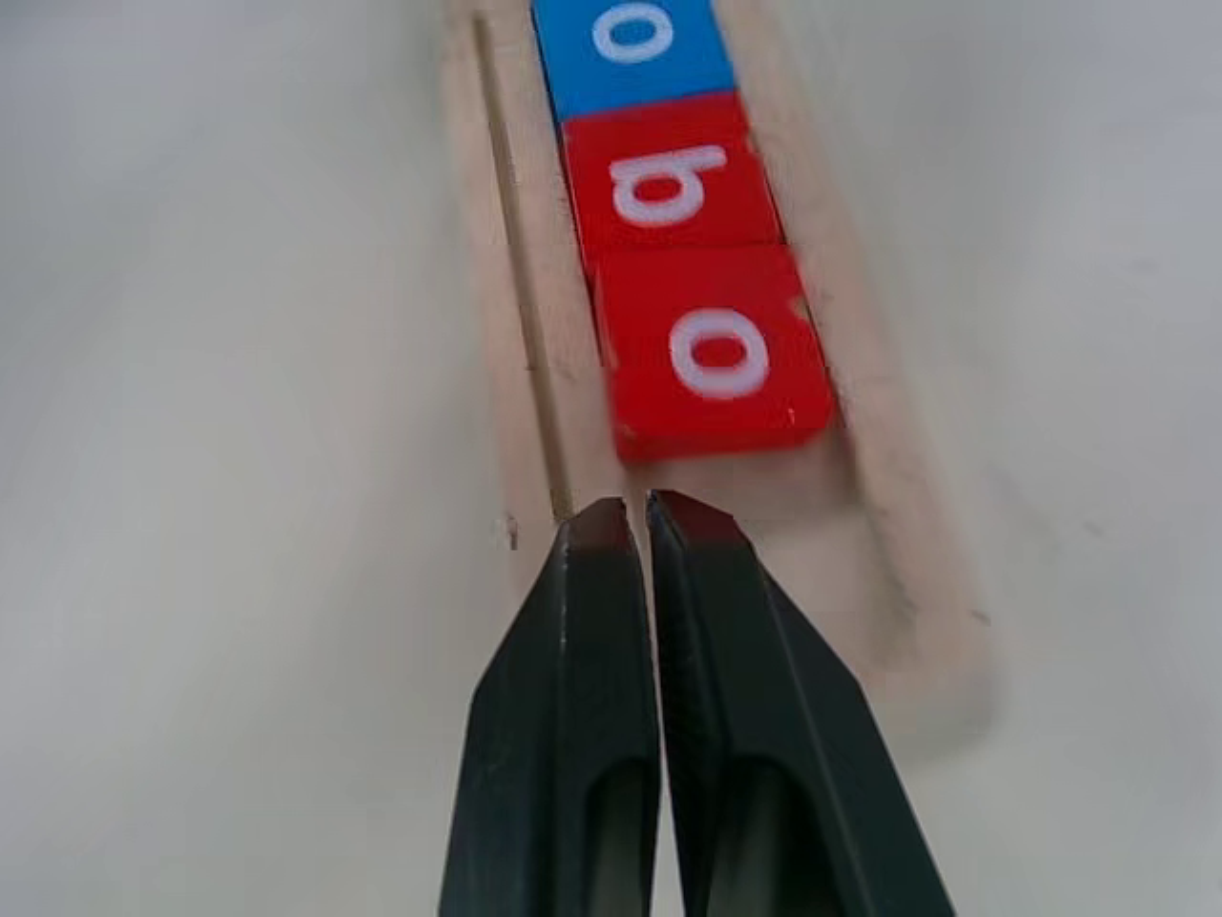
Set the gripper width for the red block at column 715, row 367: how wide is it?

Around 0.031 m

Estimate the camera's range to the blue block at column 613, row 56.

Around 0.132 m

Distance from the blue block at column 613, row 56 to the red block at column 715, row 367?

Around 0.065 m

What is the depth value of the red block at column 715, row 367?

Around 0.108 m

